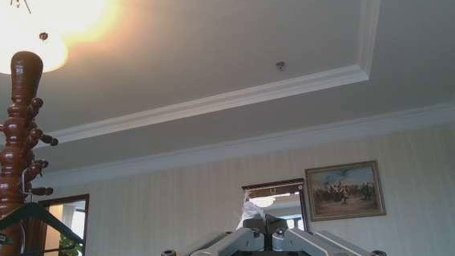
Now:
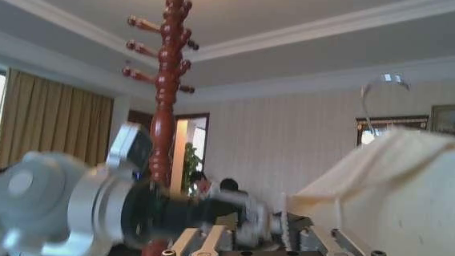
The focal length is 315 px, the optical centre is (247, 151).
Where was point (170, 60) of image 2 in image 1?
[16, 162]
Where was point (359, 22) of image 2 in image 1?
[233, 101]
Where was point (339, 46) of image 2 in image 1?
[218, 121]
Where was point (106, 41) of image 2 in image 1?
out of view
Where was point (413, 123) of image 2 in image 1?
[292, 186]
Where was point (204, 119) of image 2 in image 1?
[83, 201]
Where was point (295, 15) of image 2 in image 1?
[173, 95]
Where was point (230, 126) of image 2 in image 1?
[114, 206]
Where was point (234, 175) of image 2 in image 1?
out of view
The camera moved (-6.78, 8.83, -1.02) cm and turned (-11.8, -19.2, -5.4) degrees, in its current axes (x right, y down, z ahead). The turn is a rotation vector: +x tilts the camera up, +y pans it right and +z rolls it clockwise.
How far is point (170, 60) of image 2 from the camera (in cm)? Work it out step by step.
In image 1: (16, 162)
Lens distortion: small
With the camera's turn undone = (16, 162) rotated by (11.8, 19.2, 5.4) degrees = (151, 85)
Disparity in y = 85 - 60 = 25 px
Pixels from centre = 85 - 151 = -66 px
Depth = (focal length * move down - pixels from centre * move ahead) / disparity = (315 * 8.83 - (-66) * (-1.02)) / 25 = (2781.45 - 67.32) / 25 = 2714.13 / 25 = 108.6 cm
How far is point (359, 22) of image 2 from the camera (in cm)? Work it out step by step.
In image 1: (233, 101)
Lens distortion: small
With the camera's turn undone = (233, 101) rotated by (11.8, 19.2, 5.4) degrees = (353, 31)
Disparity in y = 31 - 22 = 9 px, too small to triangulate
Estimated depth ~ 285.8 cm
